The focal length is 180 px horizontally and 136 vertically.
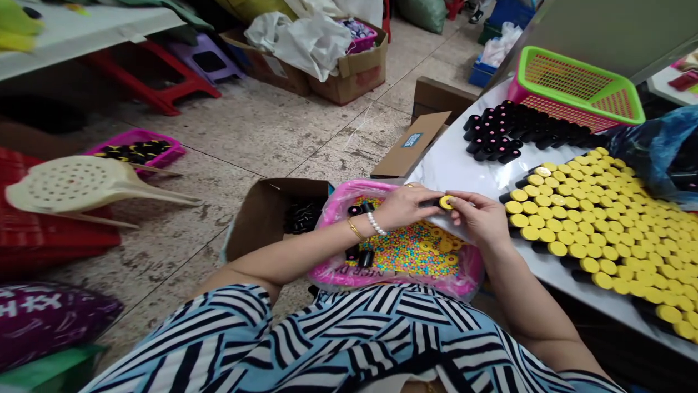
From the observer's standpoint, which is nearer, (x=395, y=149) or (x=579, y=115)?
(x=579, y=115)

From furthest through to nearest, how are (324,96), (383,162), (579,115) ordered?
(324,96) > (383,162) > (579,115)

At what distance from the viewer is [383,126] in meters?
1.255

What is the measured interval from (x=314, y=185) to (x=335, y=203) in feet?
2.940

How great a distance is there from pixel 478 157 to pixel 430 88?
2.252ft

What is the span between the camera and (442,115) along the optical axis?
2.328ft

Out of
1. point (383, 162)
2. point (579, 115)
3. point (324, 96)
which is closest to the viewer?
point (579, 115)

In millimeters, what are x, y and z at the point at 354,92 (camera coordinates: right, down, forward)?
(37, -943, 1272)

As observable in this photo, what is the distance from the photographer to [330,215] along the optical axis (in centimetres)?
37.6

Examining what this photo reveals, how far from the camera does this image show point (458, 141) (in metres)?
0.363

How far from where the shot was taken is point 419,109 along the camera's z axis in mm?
944

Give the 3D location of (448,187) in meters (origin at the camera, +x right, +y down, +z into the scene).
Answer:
(0.198, -0.025, 0.326)

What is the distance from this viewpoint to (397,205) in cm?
27.0

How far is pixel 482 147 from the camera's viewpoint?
30.8 centimetres

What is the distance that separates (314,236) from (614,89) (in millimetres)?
913

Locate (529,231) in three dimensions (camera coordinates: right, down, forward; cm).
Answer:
(30.3, 8.3, 23.2)

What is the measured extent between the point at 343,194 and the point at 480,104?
1.604ft

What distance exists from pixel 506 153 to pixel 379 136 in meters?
1.011

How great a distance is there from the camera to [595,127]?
286mm

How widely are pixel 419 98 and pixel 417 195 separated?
3.006 feet

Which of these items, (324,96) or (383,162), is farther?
(324,96)

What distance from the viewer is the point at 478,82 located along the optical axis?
1.291m

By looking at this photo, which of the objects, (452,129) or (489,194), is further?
(452,129)
